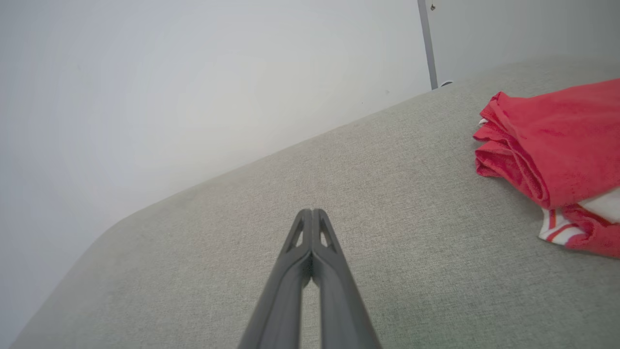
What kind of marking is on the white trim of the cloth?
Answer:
The white trim has red stripes on it.
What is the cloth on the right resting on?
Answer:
It is resting on a grey, fabric-like surface.
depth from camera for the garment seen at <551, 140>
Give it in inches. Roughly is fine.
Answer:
7 inches
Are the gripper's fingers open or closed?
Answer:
The gripper's fingers are closed, with their tips together.
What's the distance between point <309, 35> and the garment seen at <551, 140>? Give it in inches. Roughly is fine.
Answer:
19 inches
